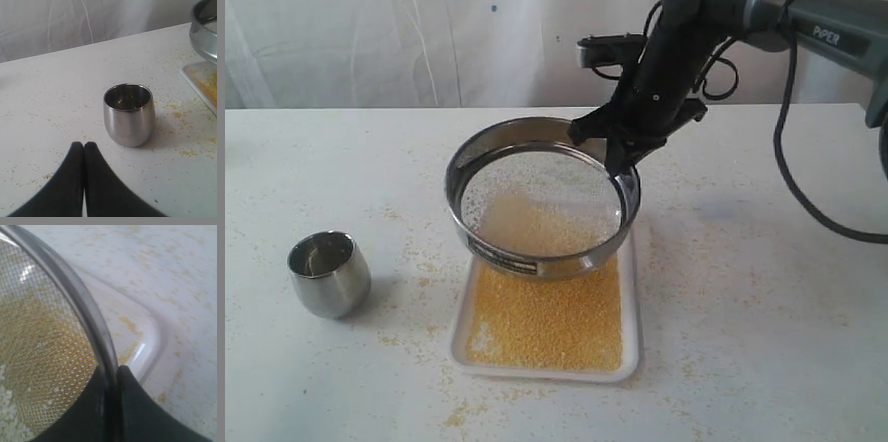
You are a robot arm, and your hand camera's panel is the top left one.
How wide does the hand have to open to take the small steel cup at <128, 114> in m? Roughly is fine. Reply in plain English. 0.07 m, roughly.
